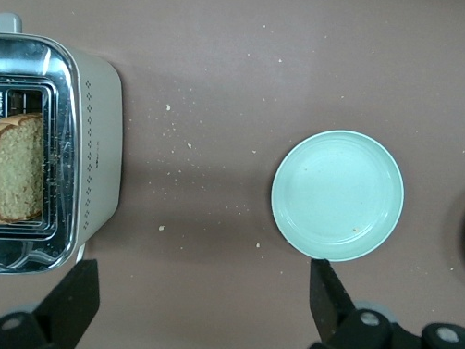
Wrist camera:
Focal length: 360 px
Please report the left/right offset of the toaster @ (27, 73) from the gripper.
A: right 18.9 cm
B: left 18.9 cm
B
Please report the left/right offset of the slice @ (6, 164) from the gripper.
A: left 19.9 cm
B: right 19.9 cm
A
Please report the left/right offset of the mint-green plate @ (337, 195) from the gripper.
A: right 17.8 cm
B: left 17.8 cm
A
